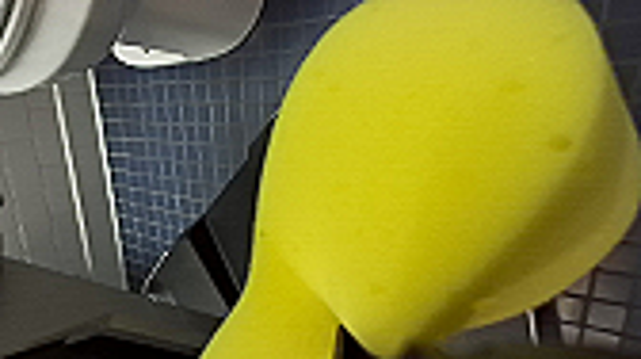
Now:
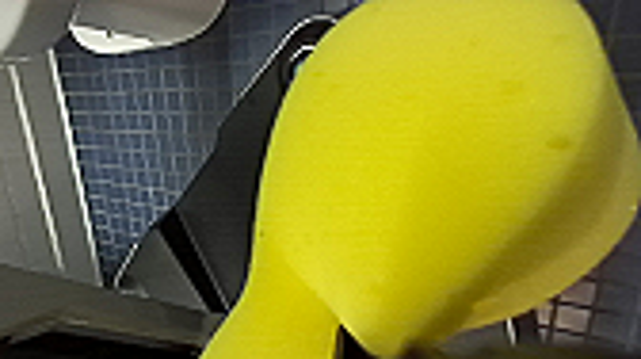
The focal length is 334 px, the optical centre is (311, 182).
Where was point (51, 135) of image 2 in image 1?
[86, 142]
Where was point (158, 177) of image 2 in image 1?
[184, 185]
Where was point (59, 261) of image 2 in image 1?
[89, 265]
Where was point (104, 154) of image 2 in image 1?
[135, 162]
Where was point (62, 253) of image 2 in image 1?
[93, 257]
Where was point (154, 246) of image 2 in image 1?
[183, 253]
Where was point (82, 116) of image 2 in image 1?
[115, 125]
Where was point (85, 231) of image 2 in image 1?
[113, 234]
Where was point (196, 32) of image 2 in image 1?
[228, 47]
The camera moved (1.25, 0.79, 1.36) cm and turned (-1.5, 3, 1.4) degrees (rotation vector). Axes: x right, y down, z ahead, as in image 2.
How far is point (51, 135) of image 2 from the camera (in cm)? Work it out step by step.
Same point in image 1: (86, 142)
Lens distortion: small
Corrected for the turn = (86, 142) rotated by (1.5, -3, -1.4) degrees = (58, 137)
Parallax in x = 58 - 51 = 7 px, too small to triangulate
Depth: about 101.0 cm
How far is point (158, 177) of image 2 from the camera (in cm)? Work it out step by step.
Same point in image 1: (184, 185)
Lens distortion: small
Corrected for the turn = (184, 185) rotated by (1.5, -3, -1.4) degrees = (164, 180)
Parallax in x = 164 - 158 = 6 px, too small to triangulate
Depth: about 92.5 cm
